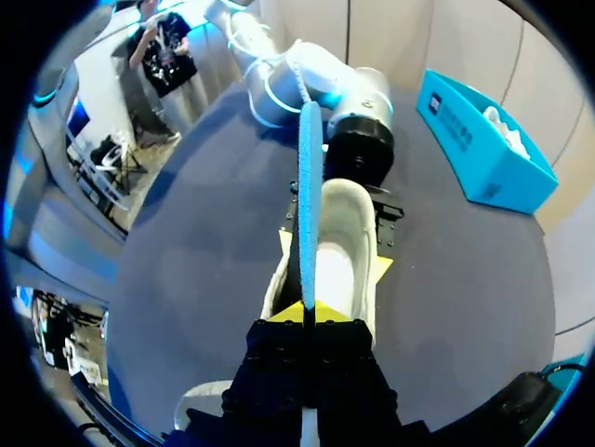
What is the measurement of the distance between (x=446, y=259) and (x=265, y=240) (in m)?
0.255

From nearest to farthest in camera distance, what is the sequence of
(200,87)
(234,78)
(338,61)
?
1. (338,61)
2. (200,87)
3. (234,78)

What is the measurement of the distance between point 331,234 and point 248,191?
0.601 ft

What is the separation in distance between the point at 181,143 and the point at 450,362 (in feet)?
2.202

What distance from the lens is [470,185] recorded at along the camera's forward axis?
0.265m

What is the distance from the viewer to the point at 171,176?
0.321 meters

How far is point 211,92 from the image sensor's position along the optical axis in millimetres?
1316

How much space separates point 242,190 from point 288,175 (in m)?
0.078

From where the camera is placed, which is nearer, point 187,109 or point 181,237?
point 181,237

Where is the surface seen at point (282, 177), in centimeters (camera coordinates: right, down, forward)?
(-4.5, -8.2, 30.2)

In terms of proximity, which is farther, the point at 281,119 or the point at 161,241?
the point at 281,119

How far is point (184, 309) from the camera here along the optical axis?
0.663ft

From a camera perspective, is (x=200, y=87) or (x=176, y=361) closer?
(x=176, y=361)

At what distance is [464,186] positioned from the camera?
28.5cm

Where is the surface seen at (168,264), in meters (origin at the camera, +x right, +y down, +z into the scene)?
(-0.211, 0.052, 0.232)

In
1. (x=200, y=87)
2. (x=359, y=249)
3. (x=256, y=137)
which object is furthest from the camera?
(x=200, y=87)

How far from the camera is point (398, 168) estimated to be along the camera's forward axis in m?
0.312

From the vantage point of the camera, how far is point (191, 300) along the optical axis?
209 mm

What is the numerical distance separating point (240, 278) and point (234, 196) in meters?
0.133

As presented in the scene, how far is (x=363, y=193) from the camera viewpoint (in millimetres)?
130

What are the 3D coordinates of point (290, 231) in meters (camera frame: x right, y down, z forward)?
(-0.020, 0.002, 0.197)

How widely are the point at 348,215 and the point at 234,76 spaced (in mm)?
2029

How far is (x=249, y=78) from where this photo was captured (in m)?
0.273
